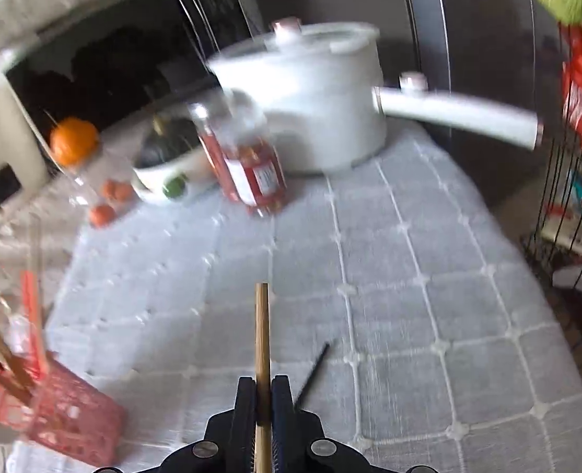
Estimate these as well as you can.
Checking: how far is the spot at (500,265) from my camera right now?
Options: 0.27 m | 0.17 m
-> 0.27 m
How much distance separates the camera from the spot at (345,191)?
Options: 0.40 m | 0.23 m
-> 0.40 m
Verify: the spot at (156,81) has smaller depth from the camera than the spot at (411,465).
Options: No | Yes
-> No
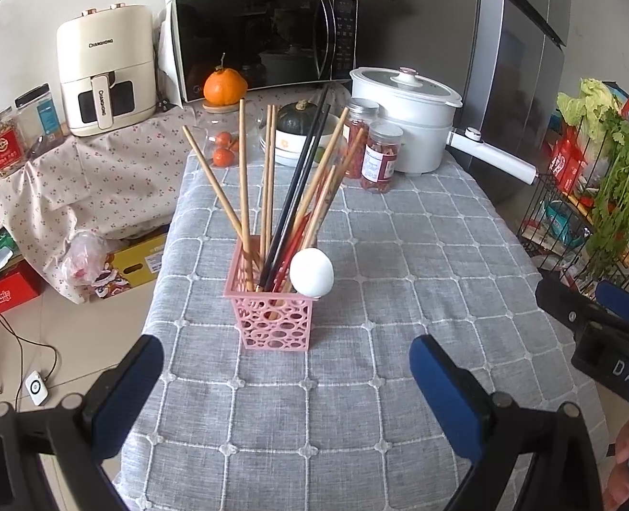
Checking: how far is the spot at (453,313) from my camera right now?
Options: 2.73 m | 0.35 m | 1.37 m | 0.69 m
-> 0.35 m
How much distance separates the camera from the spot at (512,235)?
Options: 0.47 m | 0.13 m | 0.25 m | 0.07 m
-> 0.47 m
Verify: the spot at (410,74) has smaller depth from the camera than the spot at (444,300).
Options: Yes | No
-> No
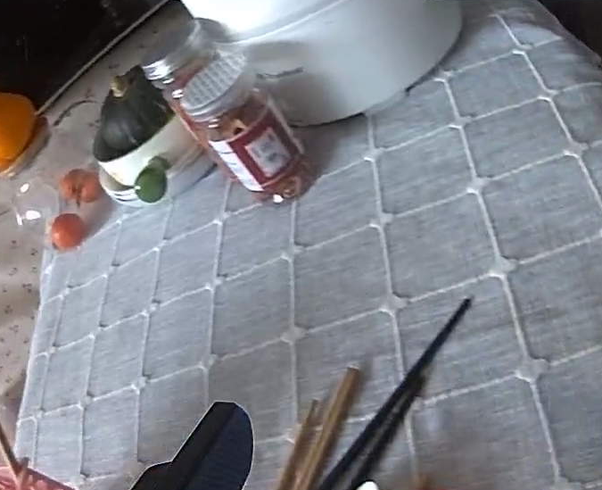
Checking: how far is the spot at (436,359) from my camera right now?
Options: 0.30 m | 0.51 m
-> 0.30 m
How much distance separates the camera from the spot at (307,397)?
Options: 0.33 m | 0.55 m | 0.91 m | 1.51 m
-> 0.33 m
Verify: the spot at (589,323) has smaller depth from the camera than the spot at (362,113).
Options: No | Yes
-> Yes
